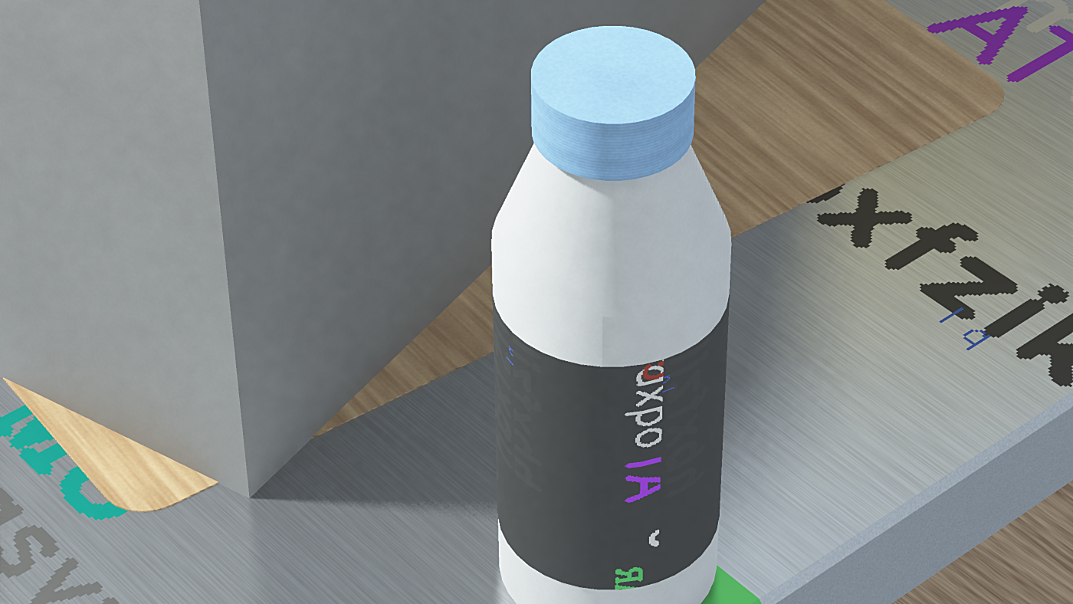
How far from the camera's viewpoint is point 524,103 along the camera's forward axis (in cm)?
67.6

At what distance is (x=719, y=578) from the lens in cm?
61.5

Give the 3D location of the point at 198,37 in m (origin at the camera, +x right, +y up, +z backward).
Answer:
(-0.064, 0.050, -0.555)

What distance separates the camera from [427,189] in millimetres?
651

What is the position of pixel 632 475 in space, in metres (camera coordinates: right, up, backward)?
(0.019, -0.034, -0.571)

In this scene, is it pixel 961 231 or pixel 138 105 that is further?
pixel 961 231

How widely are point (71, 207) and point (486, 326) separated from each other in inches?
4.32

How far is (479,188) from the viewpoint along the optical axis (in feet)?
2.206

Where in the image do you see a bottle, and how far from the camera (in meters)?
(610,333), 0.547 meters

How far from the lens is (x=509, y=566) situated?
606 mm

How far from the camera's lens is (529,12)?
66.2cm

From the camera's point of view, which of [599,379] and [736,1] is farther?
[736,1]

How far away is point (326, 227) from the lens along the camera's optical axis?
24.39 inches

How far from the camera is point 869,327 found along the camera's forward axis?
674mm

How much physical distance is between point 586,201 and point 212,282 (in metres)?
0.097

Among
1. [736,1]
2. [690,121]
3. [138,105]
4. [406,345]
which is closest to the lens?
[690,121]

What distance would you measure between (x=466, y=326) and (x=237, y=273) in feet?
0.301

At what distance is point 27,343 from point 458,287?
0.329ft
